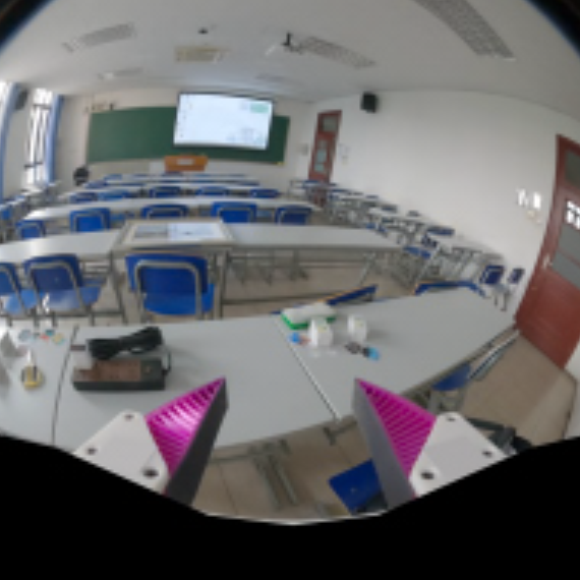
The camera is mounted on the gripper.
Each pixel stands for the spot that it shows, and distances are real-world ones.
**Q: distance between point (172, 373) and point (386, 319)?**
Around 70.1 cm

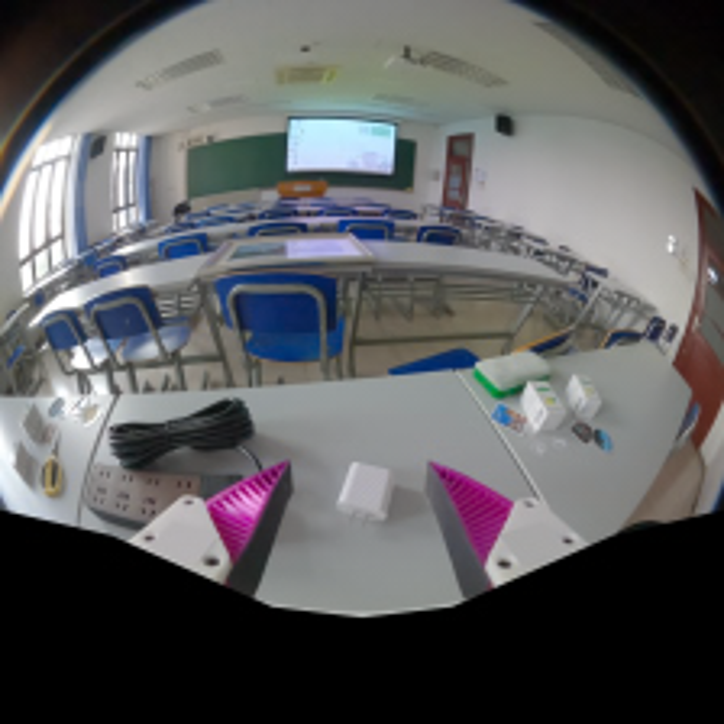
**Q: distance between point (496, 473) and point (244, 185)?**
Around 692.7 cm

